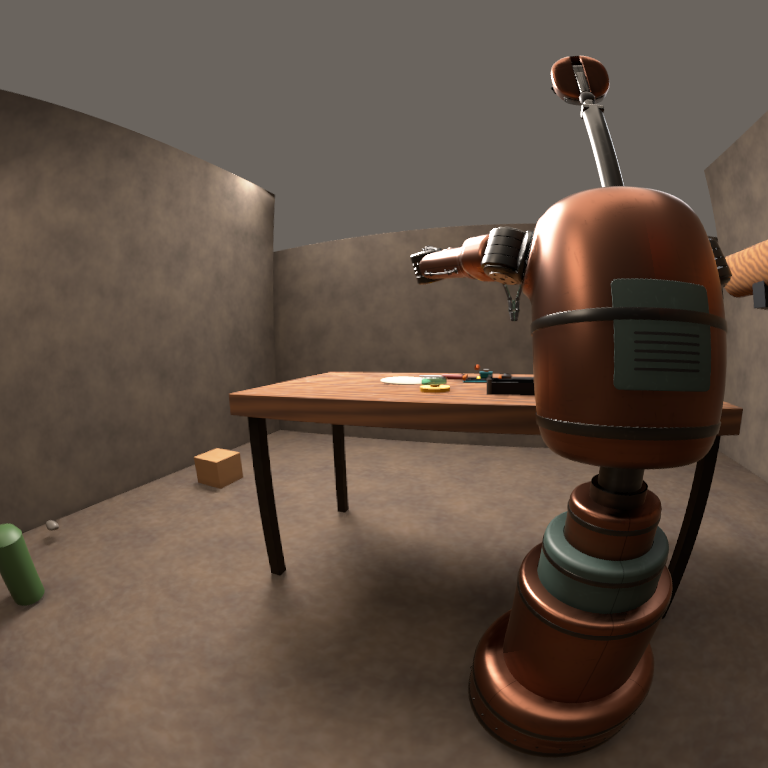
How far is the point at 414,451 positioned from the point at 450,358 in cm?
88.4

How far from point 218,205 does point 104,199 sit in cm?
120.7

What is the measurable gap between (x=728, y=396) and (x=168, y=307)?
483.9 cm

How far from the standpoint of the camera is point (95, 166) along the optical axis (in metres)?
1.519

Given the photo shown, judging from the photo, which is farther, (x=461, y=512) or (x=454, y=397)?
(x=461, y=512)

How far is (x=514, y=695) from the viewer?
547 mm

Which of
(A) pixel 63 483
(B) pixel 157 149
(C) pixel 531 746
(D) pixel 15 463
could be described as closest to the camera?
(C) pixel 531 746

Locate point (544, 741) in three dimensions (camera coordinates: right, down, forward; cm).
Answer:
(36.0, 80.2, 44.2)

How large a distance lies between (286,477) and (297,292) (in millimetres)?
1988

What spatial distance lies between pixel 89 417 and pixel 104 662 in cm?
164.5

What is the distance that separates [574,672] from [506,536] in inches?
45.44

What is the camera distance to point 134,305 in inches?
81.40

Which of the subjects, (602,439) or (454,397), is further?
(454,397)

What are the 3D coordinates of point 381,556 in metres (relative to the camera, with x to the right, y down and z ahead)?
(-0.011, 0.793, 1.499)

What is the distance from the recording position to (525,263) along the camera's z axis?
62.2cm

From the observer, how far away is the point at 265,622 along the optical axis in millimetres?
1032

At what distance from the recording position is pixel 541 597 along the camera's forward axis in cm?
57.6

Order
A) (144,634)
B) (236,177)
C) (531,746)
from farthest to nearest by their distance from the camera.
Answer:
(236,177) > (144,634) > (531,746)

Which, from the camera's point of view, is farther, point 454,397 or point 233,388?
point 233,388

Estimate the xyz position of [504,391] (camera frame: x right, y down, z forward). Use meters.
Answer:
(0.369, 0.023, 1.045)

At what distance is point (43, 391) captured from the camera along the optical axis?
4.673 feet

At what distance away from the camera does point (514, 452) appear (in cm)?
287.6

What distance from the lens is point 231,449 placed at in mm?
3109
